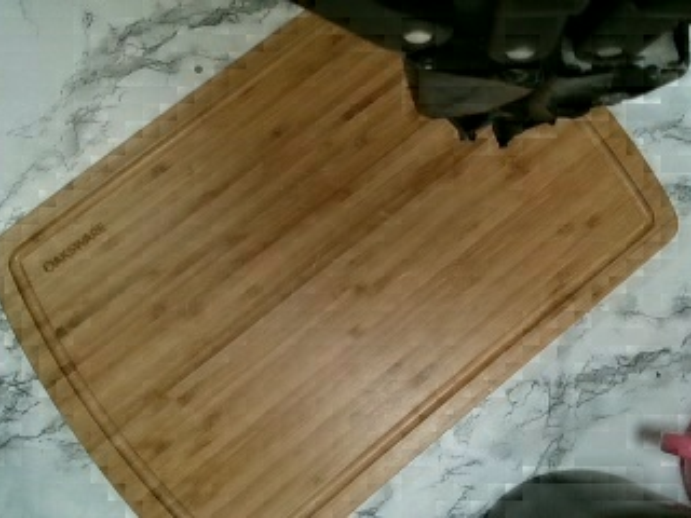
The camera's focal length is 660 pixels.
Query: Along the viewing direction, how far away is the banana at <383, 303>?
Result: I'd need a view that shows the banana, and this one doesn't.
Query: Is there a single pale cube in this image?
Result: No
